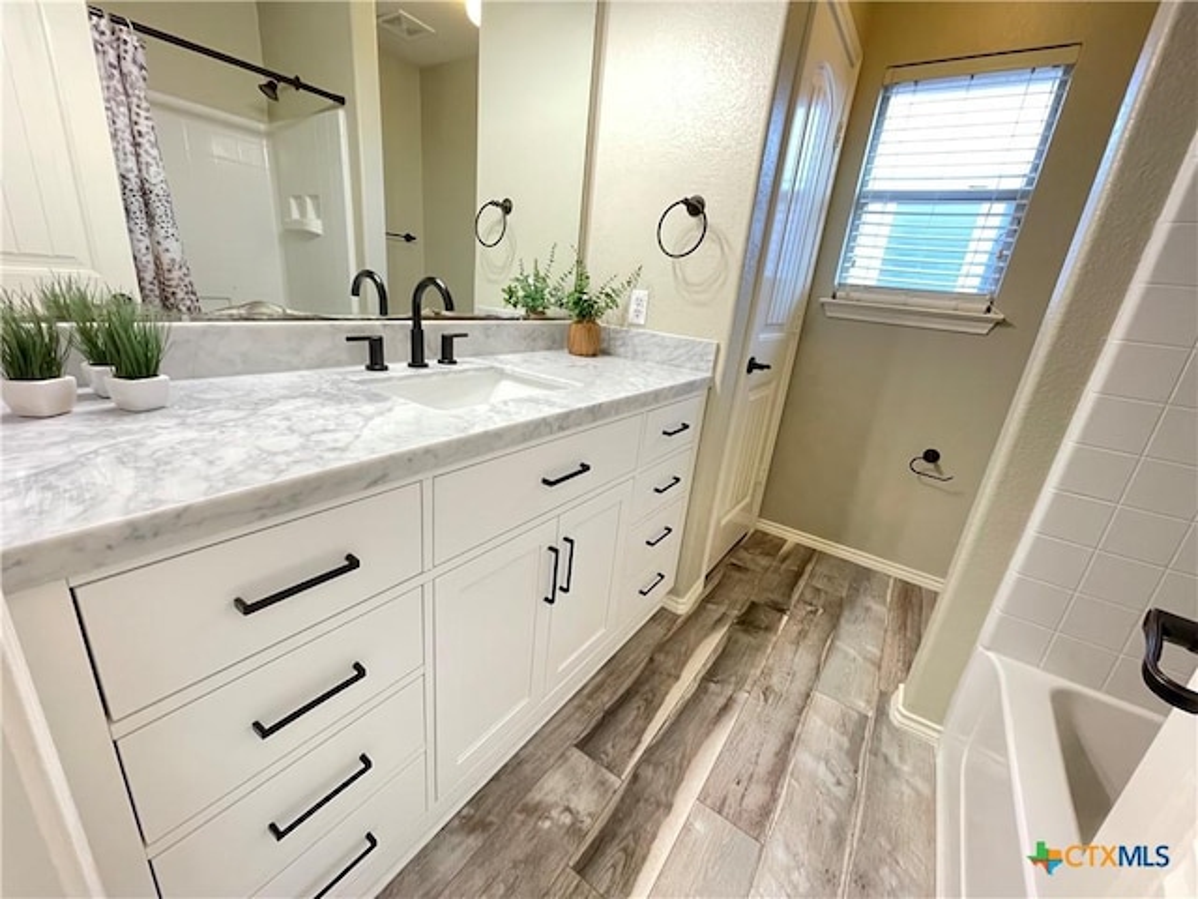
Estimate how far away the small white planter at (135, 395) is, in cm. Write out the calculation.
Opposite edges: (109, 394), (171, 393)
True span: about 9.7 cm
Span in the image = sqrt((171 - 109)^2 + (394 - 393)^2) = 62 px
Focal length: about 490 px
Depth = focal length * true span / span in the image = 490 * 9.7 / 62 = 76.7 cm
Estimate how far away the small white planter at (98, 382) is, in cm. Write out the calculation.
Opposite edges: (100, 364), (100, 398)
True span: about 5.5 cm
Span in the image = 398 - 364 = 34 px
Depth = focal length * true span / span in the image = 490 * 5.5 / 34 = 79.3 cm
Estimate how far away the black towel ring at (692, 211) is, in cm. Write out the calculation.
Opposite edges: (683, 197), (682, 259)
True span: about 19.1 cm
Span in the image = sqrt((683 - 682)^2 + (259 - 197)^2) = 62 px
Depth = focal length * true span / span in the image = 490 * 19.1 / 62 = 151.0 cm
